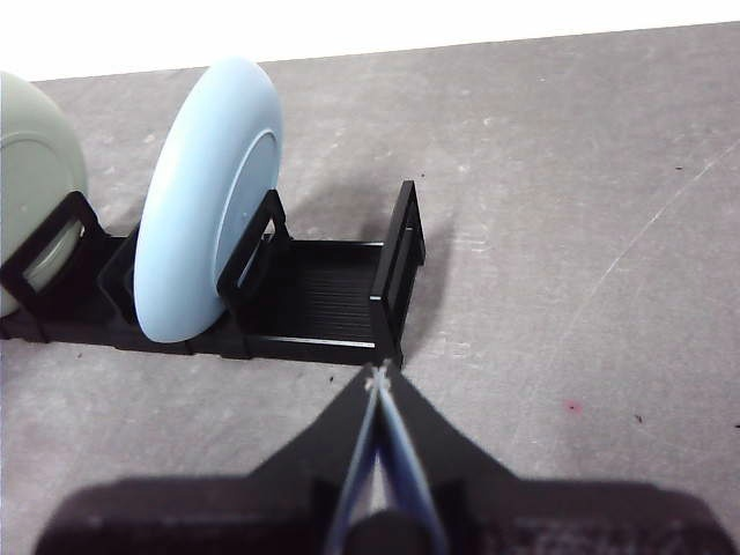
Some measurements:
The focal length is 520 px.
distance camera the blue plate at (202, 202)
Measure in mm.

283 millimeters

Which has the lower depth value, point (371, 294) or point (21, 29)?

point (371, 294)

Next, the distance between the blue plate at (202, 202) and point (696, 88). Measure in mm.

509 millimeters

Give the 3D distance separating point (371, 294) and point (21, 29). Measure in mm.

861 millimeters

